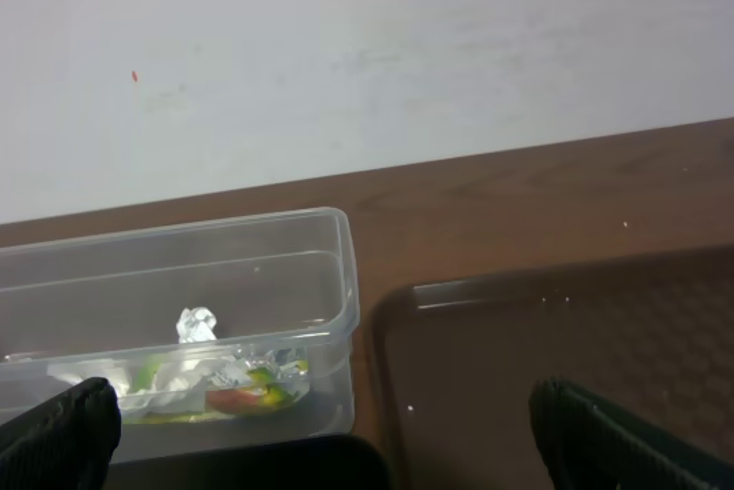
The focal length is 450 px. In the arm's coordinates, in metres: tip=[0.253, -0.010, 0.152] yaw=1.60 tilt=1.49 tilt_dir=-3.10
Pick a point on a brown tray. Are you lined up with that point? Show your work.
Brown tray: pixel (638, 325)
Where the gripper would land, going straight down: below the image
Offset right in the image ≈ 0.207 m
Offset up in the image ≈ 0.175 m
Image right, in the arm's axes = (cos(yaw), sin(yaw)) = (cos(1.60), sin(1.60)) = (-0.029, 1.000)
Image up, in the arm's axes = (-sin(yaw), cos(yaw)) = (-1.000, -0.029)
Move = offset right × image right + offset up × image up = 0.207 × (-0.029, 1.000) + 0.175 × (-1.000, -0.029) = (-0.181, 0.202) m
Target = tip + move = (0.253, -0.010) + (-0.181, 0.202) = (0.072, 0.192) m
Distance to move = √((-0.181)² + 0.202²) = 0.271 m
Lined up (within 0.02 m)? 0.271 ≥ 0.02, so no
